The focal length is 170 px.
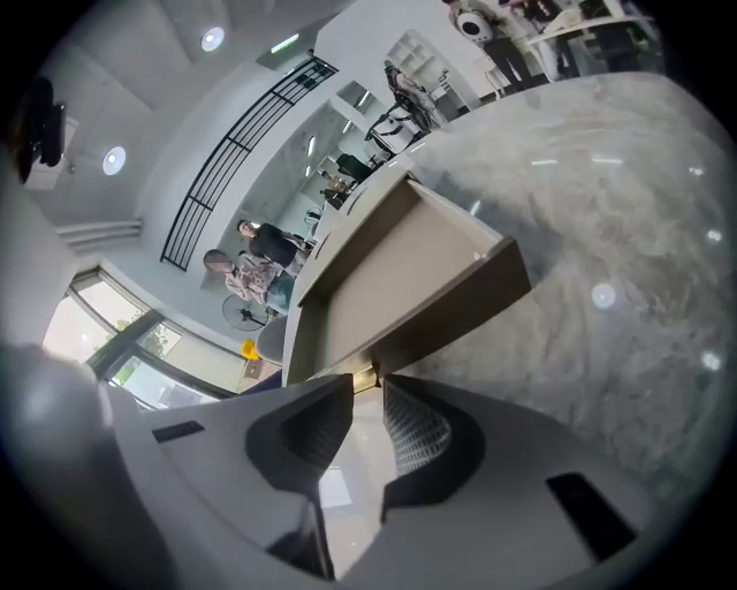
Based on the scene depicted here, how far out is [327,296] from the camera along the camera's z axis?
0.283 metres

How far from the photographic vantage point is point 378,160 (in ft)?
10.231

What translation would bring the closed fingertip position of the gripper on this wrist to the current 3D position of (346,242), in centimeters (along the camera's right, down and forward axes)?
(-2.5, -11.3, 11.0)

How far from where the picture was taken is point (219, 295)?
3.314m

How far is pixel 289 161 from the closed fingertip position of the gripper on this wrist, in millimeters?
5709

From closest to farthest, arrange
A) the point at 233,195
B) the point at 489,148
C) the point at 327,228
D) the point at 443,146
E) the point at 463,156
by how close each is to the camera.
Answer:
the point at 489,148, the point at 463,156, the point at 443,146, the point at 327,228, the point at 233,195

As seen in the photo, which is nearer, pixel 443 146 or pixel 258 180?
pixel 443 146

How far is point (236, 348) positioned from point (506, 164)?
12.379ft

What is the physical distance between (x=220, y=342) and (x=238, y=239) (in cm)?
304.0

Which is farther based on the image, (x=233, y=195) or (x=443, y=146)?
(x=233, y=195)

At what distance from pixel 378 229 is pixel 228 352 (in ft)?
12.235

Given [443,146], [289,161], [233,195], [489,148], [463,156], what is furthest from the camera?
[289,161]

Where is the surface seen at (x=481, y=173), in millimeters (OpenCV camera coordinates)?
(114, -119, 140)

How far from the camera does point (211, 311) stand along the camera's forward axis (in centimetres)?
270.6

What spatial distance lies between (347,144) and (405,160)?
7942mm

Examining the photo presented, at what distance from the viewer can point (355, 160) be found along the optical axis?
10.015ft

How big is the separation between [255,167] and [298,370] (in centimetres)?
437.1

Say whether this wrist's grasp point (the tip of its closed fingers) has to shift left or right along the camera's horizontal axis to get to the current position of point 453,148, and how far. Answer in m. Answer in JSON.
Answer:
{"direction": "right", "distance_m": 0.140}

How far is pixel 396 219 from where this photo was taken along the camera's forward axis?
211mm

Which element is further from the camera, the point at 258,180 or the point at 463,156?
the point at 258,180

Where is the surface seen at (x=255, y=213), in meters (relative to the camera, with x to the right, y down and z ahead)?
(-3.264, -2.144, 4.144)

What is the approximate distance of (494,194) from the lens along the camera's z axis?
11.7 centimetres

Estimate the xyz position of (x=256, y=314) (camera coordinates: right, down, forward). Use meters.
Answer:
(-2.004, 0.425, 2.705)

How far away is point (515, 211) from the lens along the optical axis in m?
0.095

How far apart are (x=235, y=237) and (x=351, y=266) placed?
5227 millimetres

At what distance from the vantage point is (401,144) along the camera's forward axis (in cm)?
302.7
